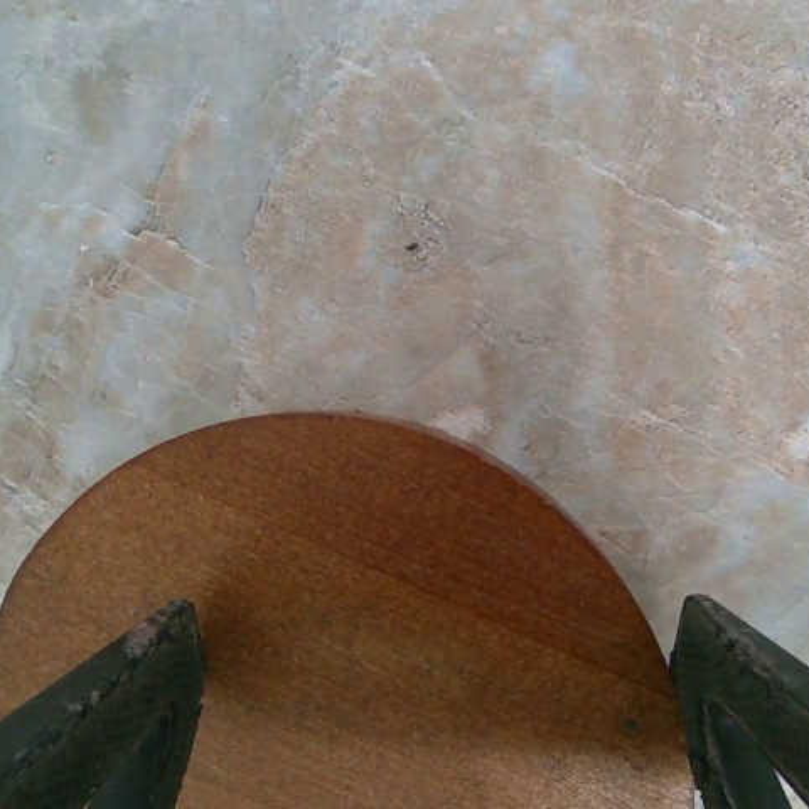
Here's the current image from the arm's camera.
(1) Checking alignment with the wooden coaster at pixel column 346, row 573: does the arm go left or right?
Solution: Left
